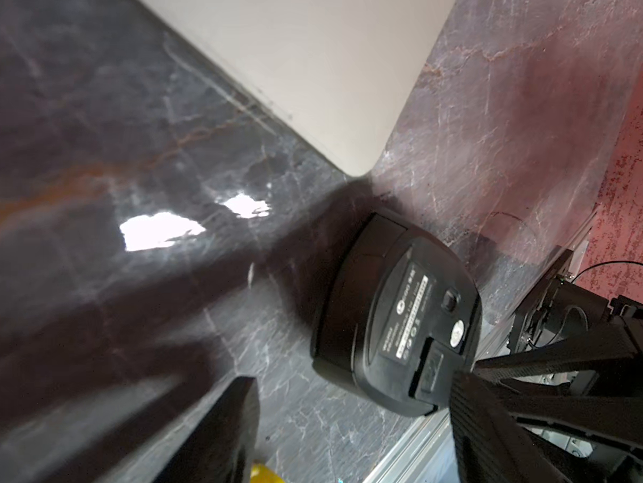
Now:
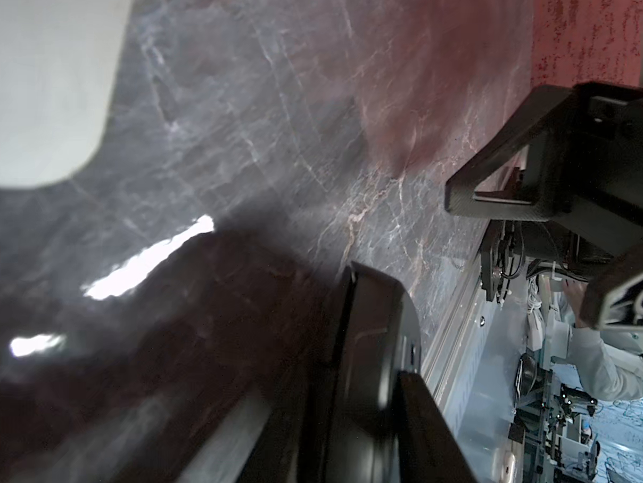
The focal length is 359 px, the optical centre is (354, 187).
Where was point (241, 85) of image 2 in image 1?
[421, 136]
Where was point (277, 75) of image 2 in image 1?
[439, 133]
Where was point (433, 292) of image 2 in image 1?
hidden
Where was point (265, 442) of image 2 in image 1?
on the gripper
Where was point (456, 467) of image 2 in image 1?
on the gripper
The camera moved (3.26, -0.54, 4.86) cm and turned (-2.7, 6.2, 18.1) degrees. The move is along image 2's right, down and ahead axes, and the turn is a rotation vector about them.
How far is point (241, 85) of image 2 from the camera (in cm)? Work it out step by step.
In image 1: (421, 136)
Lens distortion: small
With the camera's turn undone = (421, 136) rotated by (2.7, -6.2, -18.1) degrees = (361, 107)
Parallax in x = 361 - 241 = 120 px
Pixels from centre = 361 - 354 = 7 px
Depth = (focal length · move right - pixels from centre · move ahead) / parallax = (359 · 3.26 - 7 · 4.86) / 120 = (1170.34 - 34.02) / 120 = 1136.32 / 120 = 9.5 cm
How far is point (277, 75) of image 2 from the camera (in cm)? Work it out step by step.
In image 1: (439, 133)
Lens distortion: small, but non-square pixels can throw off triangulation
Depth by eye ≈ 10.4 cm
